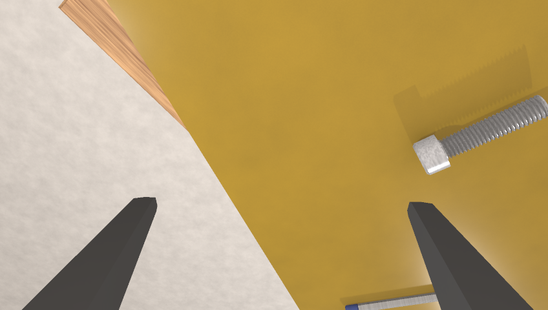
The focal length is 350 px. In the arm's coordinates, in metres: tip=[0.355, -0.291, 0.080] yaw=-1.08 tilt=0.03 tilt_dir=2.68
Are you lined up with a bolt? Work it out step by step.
Bolt: at (478, 134)
Going straight down, the gripper lands at: (288, 60)
Error right in the picture ~ 0.125 m
Error up in the picture ~ -0.041 m
Picture right, in the arm's axes = (cos(yaw), sin(yaw)) = (cos(-1.08), sin(-1.08)) = (0.471, -0.882)
Picture up, in the arm's axes = (-sin(yaw), cos(yaw)) = (0.882, 0.471)
Move = error right * picture right + error up * picture up = 0.125 * (0.471, -0.882) + (-0.041) * (0.882, 0.471) = (0.023, -0.130) m
Target = tip + move = (0.355, -0.291) + (0.023, -0.130) = (0.378, -0.421) m
Length of the move = sqrt(0.023**2 + (-0.130)**2) = 0.132 m
Lined up (within 0.02 m)? 0.132 >= 0.02, so no
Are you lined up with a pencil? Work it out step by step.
Pencil: at (394, 302)
Going straight down, the gripper lands at: (288, 60)
Error right in the picture ~ 0.111 m
Error up in the picture ~ -0.246 m
Picture right, in the arm's axes = (cos(yaw), sin(yaw)) = (cos(-1.08), sin(-1.08)) = (0.471, -0.882)
Picture up, in the arm's axes = (-sin(yaw), cos(yaw)) = (0.882, 0.471)
Move = error right * picture right + error up * picture up = 0.111 * (0.471, -0.882) + (-0.246) * (0.882, 0.471) = (-0.165, -0.214) m
Target = tip + move = (0.355, -0.291) + (-0.165, -0.214) = (0.190, -0.505) m
Length of the move = sqrt((-0.165)**2 + (-0.214)**2) = 0.270 m
Lined up (within 0.02 m)? 0.270 >= 0.02, so no
